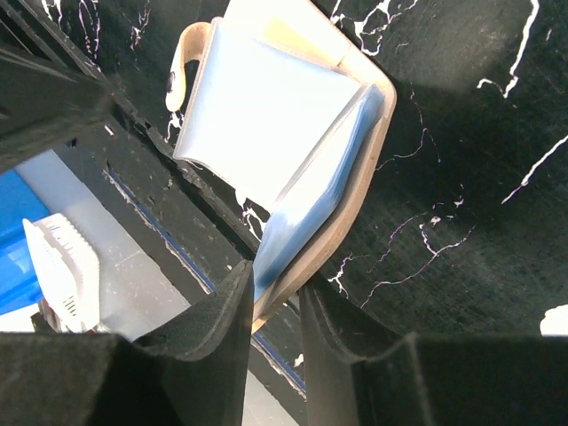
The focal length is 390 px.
1. How much farther off is point (44, 38) than point (493, 45)?
Approximately 7.1 inches.
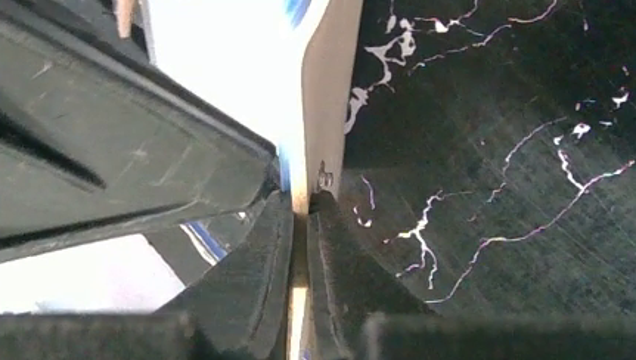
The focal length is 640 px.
2. How much farther off is point (425, 254) than point (47, 229)?
Approximately 3.5 inches.
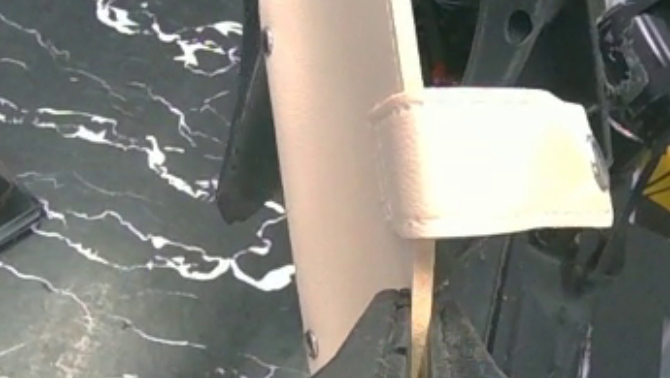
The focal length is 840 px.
3. How much farther off is point (191, 363) than point (336, 322)?
Approximately 11.5 inches.
